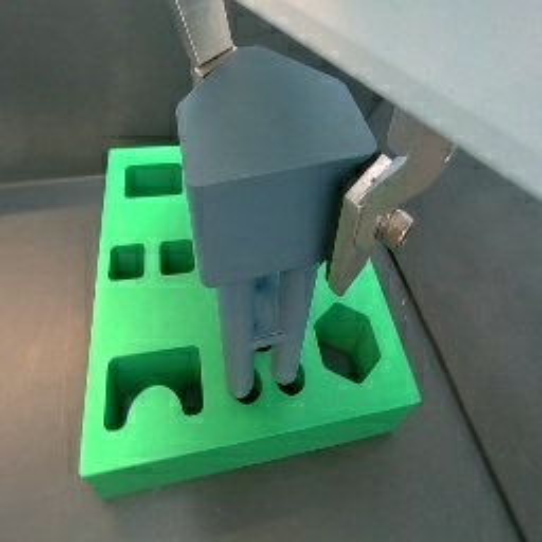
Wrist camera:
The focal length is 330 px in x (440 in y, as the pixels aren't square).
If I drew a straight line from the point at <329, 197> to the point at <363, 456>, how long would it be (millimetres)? Somewhere around 204 mm.
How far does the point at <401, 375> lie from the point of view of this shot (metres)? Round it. Looks like 0.25 m.
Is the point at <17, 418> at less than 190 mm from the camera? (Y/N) N
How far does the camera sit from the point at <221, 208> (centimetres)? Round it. Looks like 11 cm.
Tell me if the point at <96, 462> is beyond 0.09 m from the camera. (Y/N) Y
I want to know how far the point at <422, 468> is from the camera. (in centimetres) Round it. Somewhere near 27 cm.
